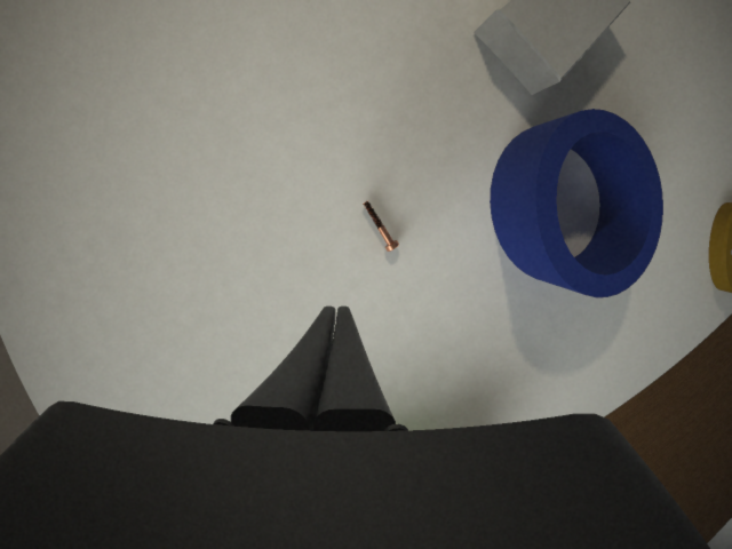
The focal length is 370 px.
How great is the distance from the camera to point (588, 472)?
46 mm

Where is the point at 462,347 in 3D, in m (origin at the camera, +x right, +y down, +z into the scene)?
(0.058, 0.044, 0.216)

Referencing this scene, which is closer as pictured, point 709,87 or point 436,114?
point 436,114

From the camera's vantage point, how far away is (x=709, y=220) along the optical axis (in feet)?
0.780

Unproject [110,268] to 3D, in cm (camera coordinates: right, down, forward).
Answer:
(-14.7, -0.4, 17.8)

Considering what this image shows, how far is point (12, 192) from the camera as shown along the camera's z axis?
158 mm

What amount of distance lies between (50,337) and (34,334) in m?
0.016

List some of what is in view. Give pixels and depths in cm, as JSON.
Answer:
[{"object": "block", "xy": [546, 36], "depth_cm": 15.9}, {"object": "bolt", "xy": [381, 228], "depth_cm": 19.1}]

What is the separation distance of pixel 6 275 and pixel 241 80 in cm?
20.3

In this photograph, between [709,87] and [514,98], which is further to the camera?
[709,87]

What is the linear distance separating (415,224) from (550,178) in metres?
0.076

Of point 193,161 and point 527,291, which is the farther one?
point 527,291

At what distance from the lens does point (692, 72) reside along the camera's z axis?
21.3cm

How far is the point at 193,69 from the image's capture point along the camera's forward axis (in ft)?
0.551

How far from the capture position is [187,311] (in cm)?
18.9

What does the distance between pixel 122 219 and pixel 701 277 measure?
1.489 ft

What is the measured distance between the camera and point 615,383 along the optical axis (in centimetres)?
24.4

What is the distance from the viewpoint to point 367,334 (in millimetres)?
206
